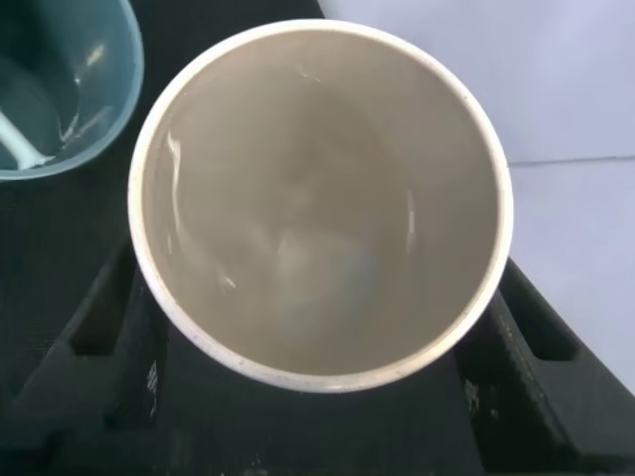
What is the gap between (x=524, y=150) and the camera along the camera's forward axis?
1.048 ft

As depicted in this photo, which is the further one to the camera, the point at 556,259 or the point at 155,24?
the point at 556,259

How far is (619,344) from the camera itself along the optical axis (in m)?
0.370

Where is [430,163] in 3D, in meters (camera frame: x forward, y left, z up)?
(0.103, -0.026, 0.017)

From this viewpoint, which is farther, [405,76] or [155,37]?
[155,37]

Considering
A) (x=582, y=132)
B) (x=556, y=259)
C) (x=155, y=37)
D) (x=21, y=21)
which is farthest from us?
(x=556, y=259)

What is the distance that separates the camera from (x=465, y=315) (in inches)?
3.07

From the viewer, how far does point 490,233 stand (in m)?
0.085

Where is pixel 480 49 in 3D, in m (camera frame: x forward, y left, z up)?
(0.292, -0.106, 0.123)

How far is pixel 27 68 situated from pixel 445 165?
0.190 m

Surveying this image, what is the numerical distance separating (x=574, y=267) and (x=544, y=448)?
326mm

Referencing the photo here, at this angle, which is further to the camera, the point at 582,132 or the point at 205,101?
the point at 582,132

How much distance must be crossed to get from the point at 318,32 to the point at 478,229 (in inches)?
2.02

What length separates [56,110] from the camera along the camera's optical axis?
19.1 cm

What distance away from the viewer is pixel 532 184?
331 millimetres

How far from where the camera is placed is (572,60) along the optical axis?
0.880 ft

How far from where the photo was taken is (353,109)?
0.107 metres

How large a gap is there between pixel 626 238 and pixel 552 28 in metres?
0.153

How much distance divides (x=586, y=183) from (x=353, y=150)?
10.11 inches

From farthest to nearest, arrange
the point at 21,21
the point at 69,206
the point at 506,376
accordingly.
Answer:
the point at 69,206 → the point at 21,21 → the point at 506,376

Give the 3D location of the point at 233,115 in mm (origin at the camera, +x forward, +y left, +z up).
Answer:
(101, 20, 29)

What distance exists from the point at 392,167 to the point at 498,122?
0.784ft

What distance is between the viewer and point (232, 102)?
9.7 cm
